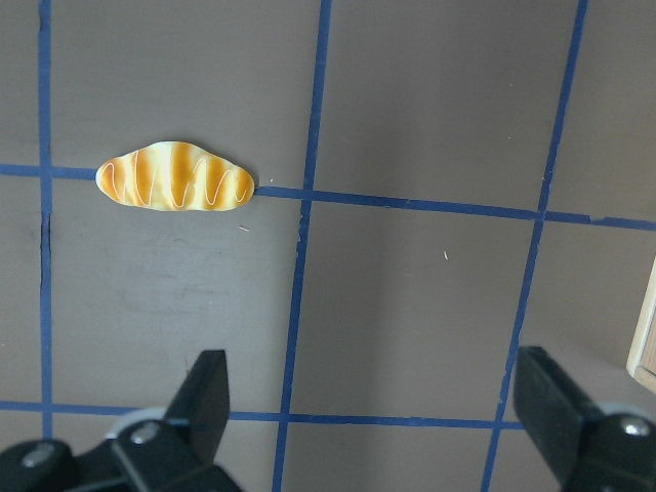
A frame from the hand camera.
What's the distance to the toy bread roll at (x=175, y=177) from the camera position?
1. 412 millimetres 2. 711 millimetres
1
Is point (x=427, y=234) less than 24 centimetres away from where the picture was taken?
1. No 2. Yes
1
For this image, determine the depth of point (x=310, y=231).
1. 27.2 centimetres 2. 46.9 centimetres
2
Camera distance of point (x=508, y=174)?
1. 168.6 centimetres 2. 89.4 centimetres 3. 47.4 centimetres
3
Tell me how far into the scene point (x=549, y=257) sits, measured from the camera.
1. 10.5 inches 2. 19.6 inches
2
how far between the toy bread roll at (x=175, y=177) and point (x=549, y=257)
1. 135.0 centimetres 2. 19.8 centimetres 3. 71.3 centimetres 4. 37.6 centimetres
4
